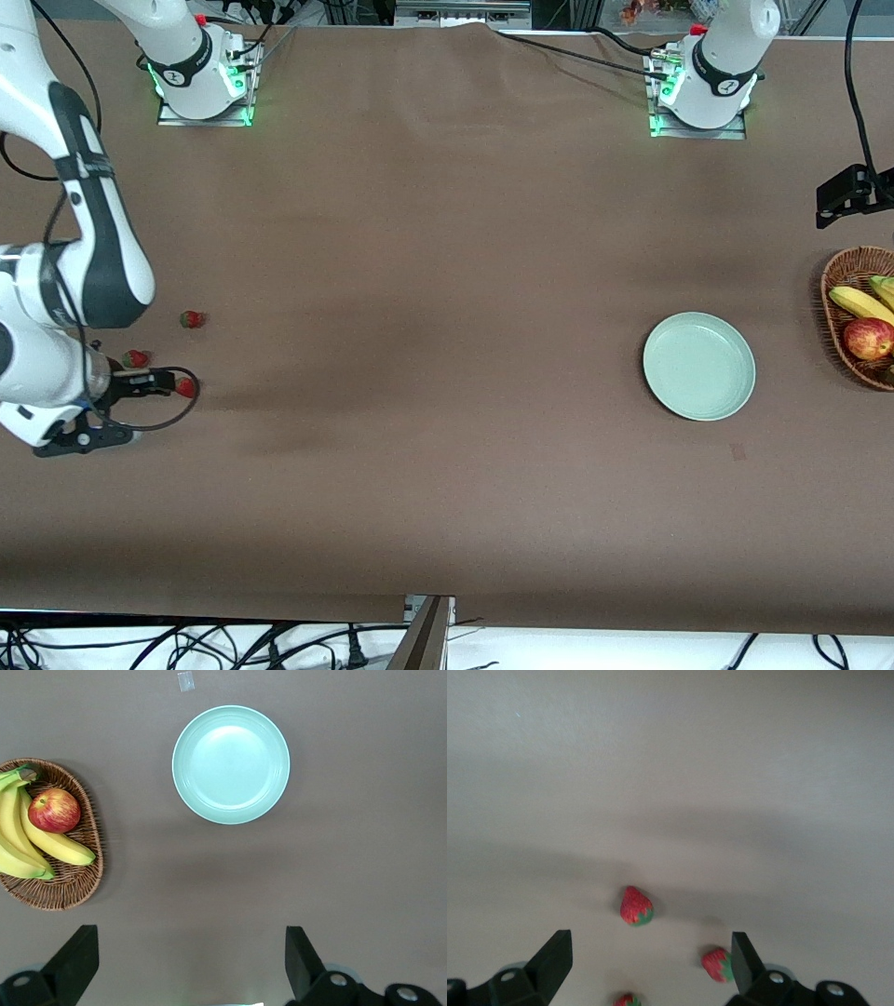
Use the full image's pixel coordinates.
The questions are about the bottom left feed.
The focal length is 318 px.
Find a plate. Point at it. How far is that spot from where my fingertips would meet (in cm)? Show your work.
Where the fingertips would meet: at (192, 933), depth ≈ 16.4 cm
Plate: at (231, 764), depth ≈ 54.9 cm
Ahead = object depth − fingertip depth = 54.9 − 16.4 = 38.5 cm
Right of the fingertips ≈ 4.2 cm
Down from the fingertips ≈ -14.5 cm
Straight-line distance = √(ahead² + right² + down²) = √(38.5² + 4.2² + (-14.5)²) = 41.4 cm
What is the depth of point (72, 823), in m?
0.533
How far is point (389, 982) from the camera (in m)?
0.636
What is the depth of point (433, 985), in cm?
63.5
